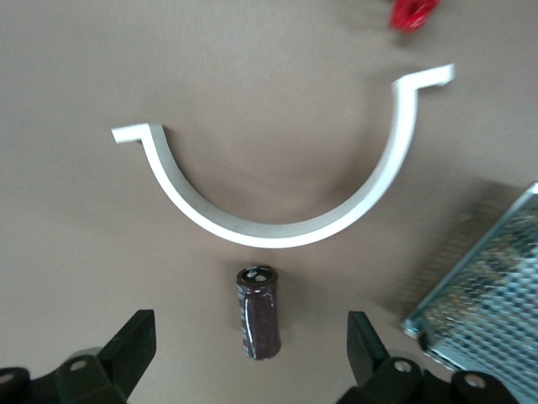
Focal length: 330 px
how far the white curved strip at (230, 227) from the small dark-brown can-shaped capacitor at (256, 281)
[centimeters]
4.6
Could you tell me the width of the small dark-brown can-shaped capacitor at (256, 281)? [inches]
1.0
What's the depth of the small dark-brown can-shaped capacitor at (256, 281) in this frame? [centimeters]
22.8
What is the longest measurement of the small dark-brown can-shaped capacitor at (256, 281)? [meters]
0.066
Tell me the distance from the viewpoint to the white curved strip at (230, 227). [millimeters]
210
